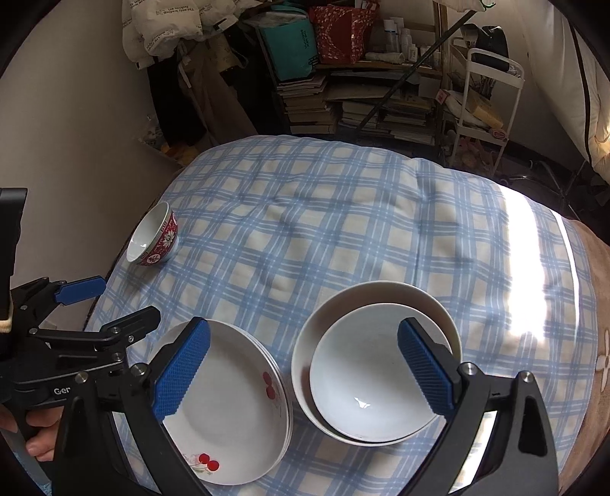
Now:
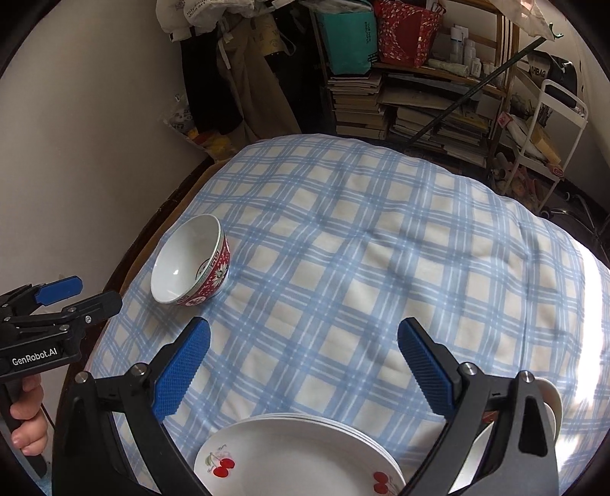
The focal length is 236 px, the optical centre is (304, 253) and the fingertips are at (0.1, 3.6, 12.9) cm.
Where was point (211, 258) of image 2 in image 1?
[160, 226]
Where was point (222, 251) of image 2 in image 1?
[169, 222]
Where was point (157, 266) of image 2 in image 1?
[131, 243]
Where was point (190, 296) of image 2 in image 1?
[147, 253]
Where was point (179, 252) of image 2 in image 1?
[147, 231]
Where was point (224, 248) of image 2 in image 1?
[171, 221]
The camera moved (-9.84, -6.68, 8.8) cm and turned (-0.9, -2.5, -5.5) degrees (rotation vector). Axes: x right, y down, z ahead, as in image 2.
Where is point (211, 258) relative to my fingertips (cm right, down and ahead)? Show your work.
In image 1: (160, 226)
Lens distortion: too large to triangulate
Depth by eye ~ 20.9 cm
Right of the camera ~ -8.7 cm
Down from the camera ~ 0.5 cm
From the fingertips = (right, down, depth) - fingertips = (-8.7, 0.5, 20.9) - (0.1, 3.6, 12.9) = (-8.8, -3.1, 8.0) cm
If I closed now, would that point be between the fingertips? no
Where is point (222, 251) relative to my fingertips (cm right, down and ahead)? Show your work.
In image 1: (169, 222)
Lens distortion: too large to triangulate
Depth by eye ~ 22.6 cm
Right of the camera ~ -8.2 cm
Down from the camera ~ -0.2 cm
From the fingertips = (right, down, depth) - fingertips = (-8.2, -0.2, 22.6) - (0.1, 3.6, 12.9) = (-8.3, -3.8, 9.7) cm
If I closed now, would that point be between the fingertips? no
